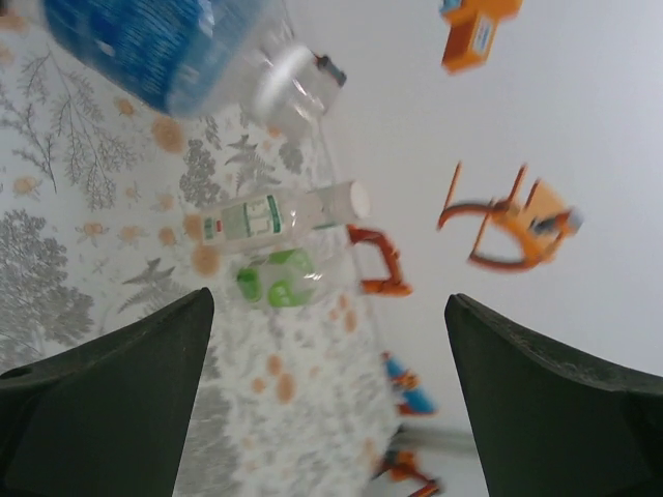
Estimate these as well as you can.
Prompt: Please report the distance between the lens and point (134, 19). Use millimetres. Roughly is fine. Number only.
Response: 118

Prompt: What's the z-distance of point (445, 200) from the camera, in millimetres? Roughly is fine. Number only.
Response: 702

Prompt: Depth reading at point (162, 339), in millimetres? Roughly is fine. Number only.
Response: 104

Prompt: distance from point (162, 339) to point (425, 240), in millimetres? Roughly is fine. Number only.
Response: 670

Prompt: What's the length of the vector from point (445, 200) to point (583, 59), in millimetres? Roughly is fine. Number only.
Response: 276

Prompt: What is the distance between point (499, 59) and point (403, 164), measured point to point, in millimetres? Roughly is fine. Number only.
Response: 216

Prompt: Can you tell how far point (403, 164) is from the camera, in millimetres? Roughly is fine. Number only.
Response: 718

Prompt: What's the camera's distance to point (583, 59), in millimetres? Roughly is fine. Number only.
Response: 558

